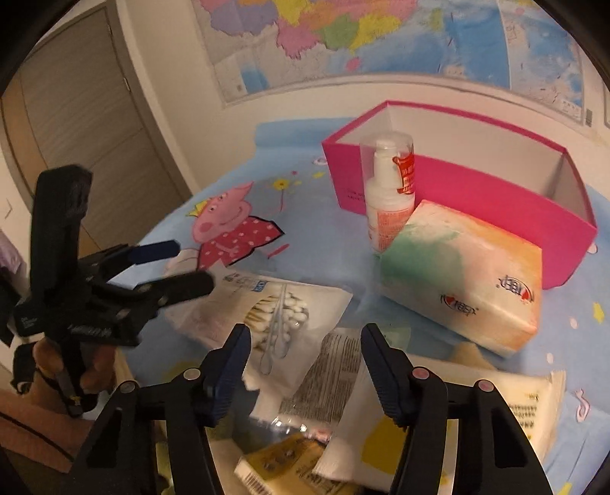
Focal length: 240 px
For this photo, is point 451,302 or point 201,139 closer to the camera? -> point 451,302
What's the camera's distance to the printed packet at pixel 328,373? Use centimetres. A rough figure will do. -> 13
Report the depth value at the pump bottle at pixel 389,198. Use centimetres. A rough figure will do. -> 17
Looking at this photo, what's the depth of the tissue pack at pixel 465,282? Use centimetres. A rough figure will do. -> 12
